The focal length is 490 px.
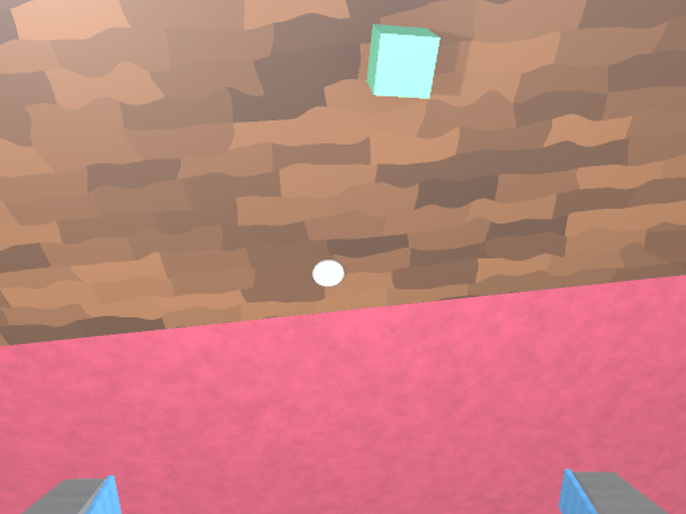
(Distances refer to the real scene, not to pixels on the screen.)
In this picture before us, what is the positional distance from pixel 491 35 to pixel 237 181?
18.0 centimetres

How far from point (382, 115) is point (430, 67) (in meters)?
0.052

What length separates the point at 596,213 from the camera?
36.1 centimetres

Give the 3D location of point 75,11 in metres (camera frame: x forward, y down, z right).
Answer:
(0.262, -0.133, -0.144)

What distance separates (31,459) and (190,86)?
168.2 centimetres

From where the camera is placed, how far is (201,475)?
1634 mm

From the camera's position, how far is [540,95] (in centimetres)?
30.9

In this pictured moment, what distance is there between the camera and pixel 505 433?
164.0cm

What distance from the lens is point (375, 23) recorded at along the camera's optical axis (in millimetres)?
278

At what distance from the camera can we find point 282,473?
1662 mm

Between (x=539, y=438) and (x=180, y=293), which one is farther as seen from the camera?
(x=539, y=438)

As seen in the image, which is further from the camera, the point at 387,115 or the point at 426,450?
the point at 426,450

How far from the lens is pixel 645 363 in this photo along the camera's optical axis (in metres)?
1.502

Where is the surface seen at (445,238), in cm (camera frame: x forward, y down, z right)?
(36.3, -1.3, 7.6)

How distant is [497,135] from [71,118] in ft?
0.876

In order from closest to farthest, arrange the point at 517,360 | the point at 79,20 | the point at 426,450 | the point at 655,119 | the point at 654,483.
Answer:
the point at 79,20, the point at 655,119, the point at 517,360, the point at 426,450, the point at 654,483

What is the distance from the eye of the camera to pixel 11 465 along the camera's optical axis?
1.524 metres
